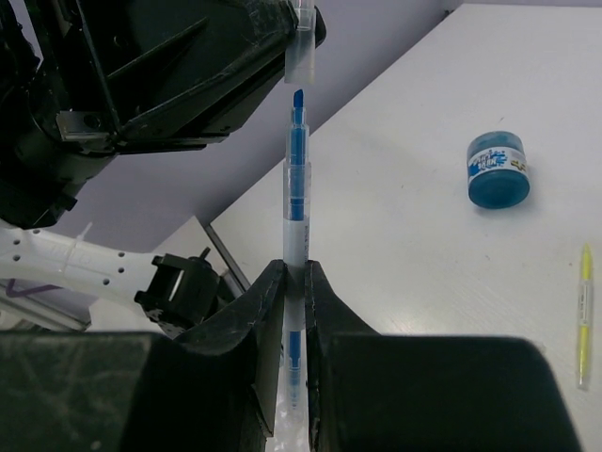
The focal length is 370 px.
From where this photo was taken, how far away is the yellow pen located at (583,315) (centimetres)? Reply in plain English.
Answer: From the viewpoint of this photo, the yellow pen located at (583,315) is 33.8 cm away.
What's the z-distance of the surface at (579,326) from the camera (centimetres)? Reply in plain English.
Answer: The z-distance from the camera to the surface at (579,326) is 33.4 cm.
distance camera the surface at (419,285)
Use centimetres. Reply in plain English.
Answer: The scene depth at the surface at (419,285) is 43.4 cm.
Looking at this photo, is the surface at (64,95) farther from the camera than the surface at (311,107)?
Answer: No.
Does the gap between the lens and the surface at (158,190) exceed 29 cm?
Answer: Yes.
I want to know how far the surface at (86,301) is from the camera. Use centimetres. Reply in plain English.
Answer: From the lens, the surface at (86,301) is about 71.1 cm away.
